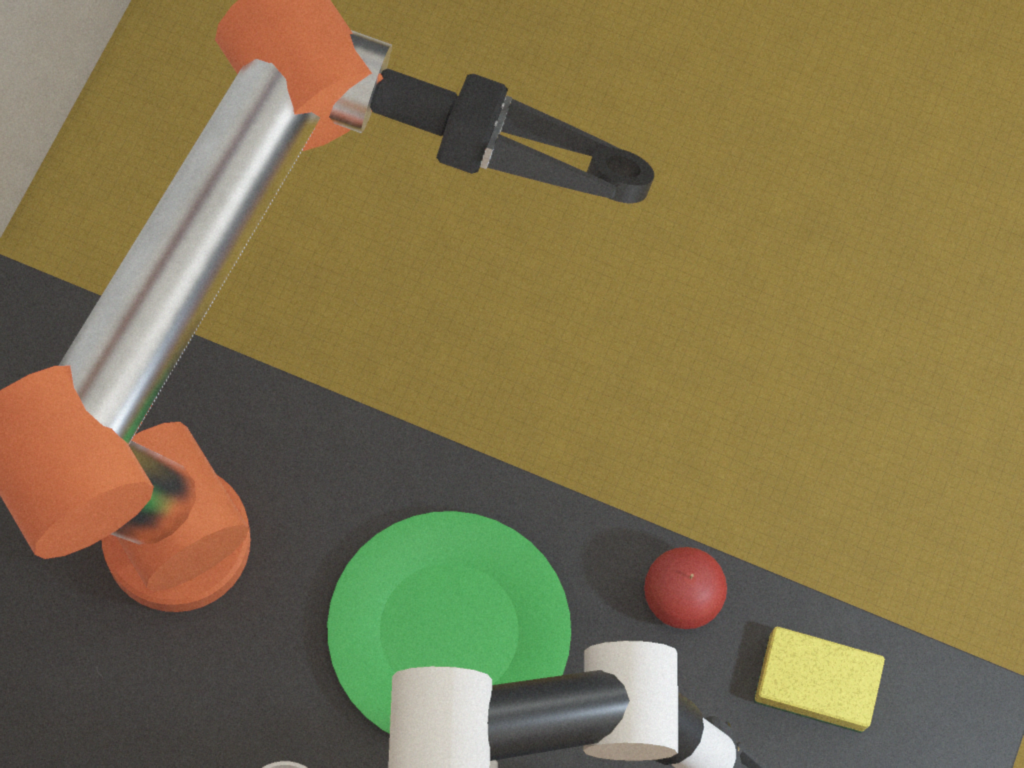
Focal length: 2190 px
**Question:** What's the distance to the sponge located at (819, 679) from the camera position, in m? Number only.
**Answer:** 2.05

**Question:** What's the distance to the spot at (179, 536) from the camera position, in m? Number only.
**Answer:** 1.92

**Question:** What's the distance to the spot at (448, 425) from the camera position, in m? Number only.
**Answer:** 2.99

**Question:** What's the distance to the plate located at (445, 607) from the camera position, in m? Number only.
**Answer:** 2.08

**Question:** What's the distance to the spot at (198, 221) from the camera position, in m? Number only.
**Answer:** 1.79

